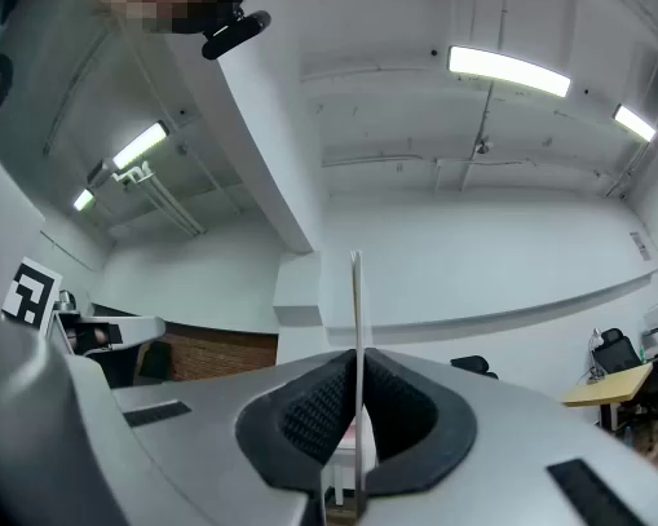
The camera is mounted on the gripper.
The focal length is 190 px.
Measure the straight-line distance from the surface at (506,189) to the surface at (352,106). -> 229cm
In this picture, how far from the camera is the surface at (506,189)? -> 189cm
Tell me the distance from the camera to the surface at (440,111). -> 152cm
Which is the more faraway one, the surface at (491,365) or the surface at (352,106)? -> the surface at (352,106)
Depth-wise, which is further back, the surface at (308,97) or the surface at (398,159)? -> the surface at (398,159)
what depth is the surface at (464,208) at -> 191cm
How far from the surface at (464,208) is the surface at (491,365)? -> 172cm
